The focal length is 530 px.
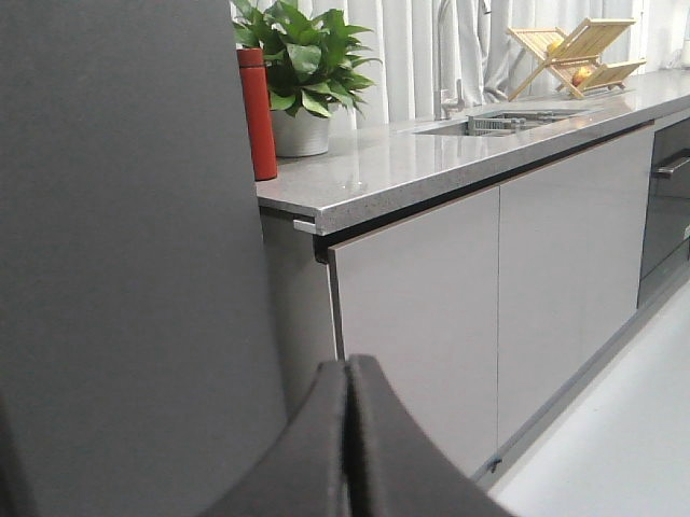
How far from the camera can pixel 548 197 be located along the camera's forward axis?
4.344 ft

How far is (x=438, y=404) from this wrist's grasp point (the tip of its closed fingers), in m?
1.057

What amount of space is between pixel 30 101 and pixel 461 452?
3.623 feet

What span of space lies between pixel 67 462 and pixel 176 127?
0.414 meters

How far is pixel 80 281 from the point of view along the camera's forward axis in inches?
23.47

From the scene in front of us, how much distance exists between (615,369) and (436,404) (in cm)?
116.1

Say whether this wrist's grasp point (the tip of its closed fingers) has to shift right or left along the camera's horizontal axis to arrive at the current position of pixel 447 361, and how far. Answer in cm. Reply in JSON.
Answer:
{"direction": "right", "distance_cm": 20.8}

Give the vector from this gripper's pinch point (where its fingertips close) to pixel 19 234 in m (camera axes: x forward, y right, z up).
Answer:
(0.427, -0.337, 0.045)

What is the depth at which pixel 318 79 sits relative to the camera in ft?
3.652

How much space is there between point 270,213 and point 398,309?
0.299 m

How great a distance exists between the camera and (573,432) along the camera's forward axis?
1.664 m

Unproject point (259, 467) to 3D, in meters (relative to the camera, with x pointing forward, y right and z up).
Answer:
(0.072, -0.012, -0.030)

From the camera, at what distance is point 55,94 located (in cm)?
55.2

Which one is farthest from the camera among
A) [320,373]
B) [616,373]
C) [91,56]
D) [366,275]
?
[616,373]

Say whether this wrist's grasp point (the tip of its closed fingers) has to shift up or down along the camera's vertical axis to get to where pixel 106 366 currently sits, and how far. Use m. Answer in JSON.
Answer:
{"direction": "down", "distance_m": 0.110}

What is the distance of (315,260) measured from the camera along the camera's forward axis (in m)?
0.836

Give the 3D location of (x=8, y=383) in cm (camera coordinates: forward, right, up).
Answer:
(55.4, -35.5, -14.2)

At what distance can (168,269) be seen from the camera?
68.0 cm

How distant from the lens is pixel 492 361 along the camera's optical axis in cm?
128.6

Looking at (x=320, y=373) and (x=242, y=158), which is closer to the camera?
(x=320, y=373)

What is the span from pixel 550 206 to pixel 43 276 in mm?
1149

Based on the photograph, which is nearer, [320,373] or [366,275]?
[320,373]

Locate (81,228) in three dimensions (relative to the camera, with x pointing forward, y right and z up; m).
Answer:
(0.590, -0.297, 0.021)

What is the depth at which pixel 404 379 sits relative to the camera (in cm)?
101.0

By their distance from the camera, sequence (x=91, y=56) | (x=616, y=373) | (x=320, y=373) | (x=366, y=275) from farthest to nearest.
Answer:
(x=616, y=373) > (x=366, y=275) > (x=91, y=56) > (x=320, y=373)

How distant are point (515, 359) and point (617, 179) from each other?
0.710 metres
